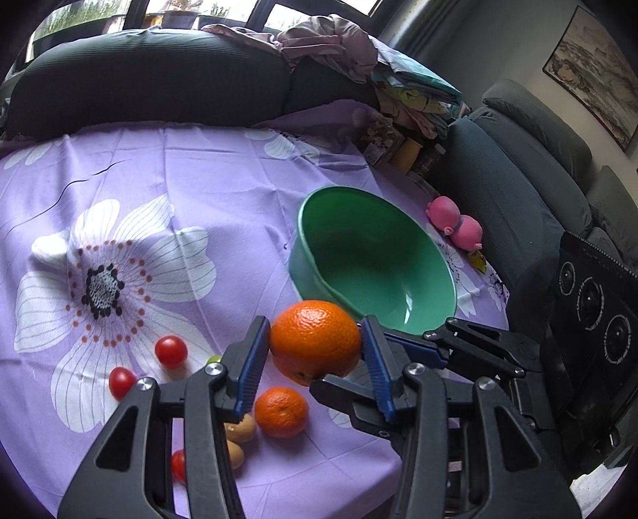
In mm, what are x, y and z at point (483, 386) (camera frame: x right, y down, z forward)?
(55, 42, 61)

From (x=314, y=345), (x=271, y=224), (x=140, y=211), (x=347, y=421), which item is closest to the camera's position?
(x=314, y=345)

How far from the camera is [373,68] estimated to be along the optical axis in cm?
49.4

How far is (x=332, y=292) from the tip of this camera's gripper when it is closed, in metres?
0.06

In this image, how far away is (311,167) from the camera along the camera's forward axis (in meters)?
0.41

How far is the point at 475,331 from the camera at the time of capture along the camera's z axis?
5.39 inches

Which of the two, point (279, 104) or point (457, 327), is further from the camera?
point (279, 104)

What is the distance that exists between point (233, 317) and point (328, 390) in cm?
13.5

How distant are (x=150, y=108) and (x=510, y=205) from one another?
989 mm

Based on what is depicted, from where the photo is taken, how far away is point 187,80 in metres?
0.35

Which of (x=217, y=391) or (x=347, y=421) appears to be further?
(x=347, y=421)

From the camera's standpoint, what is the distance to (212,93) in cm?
39.4

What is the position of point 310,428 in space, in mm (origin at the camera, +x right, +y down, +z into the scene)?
(-7, 138, 167)

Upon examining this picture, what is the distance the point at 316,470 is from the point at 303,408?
5.9cm

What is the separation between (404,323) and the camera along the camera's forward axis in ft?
0.95

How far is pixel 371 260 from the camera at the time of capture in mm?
345

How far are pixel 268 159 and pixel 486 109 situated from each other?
39.32 inches

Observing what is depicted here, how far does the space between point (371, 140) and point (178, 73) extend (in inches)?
19.75

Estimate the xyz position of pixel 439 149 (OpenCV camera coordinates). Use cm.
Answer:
(38.2, -35.6, 65.6)

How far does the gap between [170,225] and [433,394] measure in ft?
0.82

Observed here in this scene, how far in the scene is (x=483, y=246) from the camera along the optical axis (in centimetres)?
63.9

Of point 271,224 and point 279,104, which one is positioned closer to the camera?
point 271,224

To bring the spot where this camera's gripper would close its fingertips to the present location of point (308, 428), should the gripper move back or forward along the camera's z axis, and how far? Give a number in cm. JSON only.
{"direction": "forward", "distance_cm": 3.6}

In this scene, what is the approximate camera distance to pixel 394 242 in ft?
1.11

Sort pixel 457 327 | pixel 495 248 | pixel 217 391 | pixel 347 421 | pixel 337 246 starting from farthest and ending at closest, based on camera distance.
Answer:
pixel 495 248 → pixel 337 246 → pixel 347 421 → pixel 457 327 → pixel 217 391

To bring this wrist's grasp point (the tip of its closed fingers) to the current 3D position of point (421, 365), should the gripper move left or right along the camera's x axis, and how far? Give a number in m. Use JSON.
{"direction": "right", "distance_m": 0.037}

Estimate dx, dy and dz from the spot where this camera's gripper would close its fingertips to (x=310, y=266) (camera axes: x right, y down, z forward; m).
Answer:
(-0.007, -0.031, 0.063)
